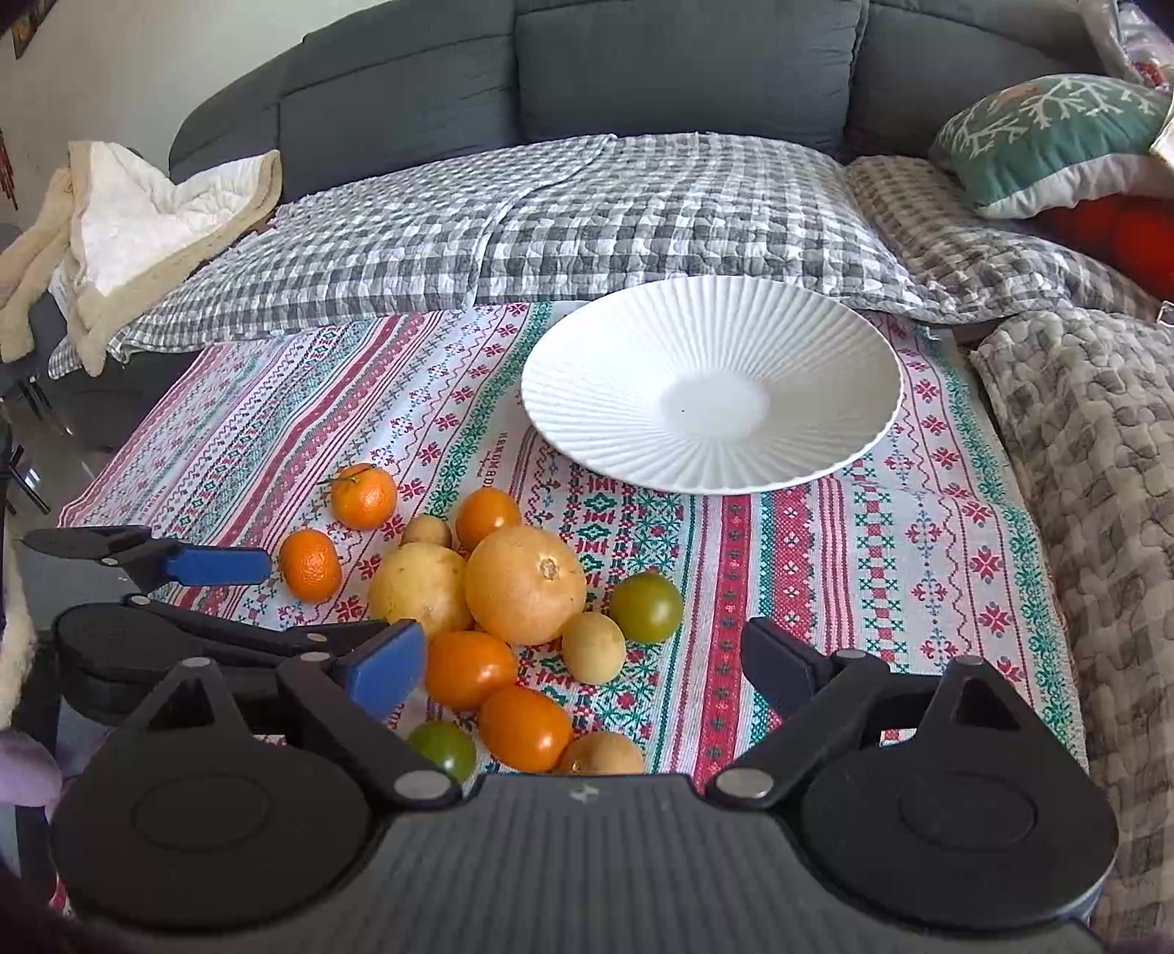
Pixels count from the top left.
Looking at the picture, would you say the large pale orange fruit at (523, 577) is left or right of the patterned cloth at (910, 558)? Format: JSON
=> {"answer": "left"}
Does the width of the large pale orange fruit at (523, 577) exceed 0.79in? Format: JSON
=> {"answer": true}
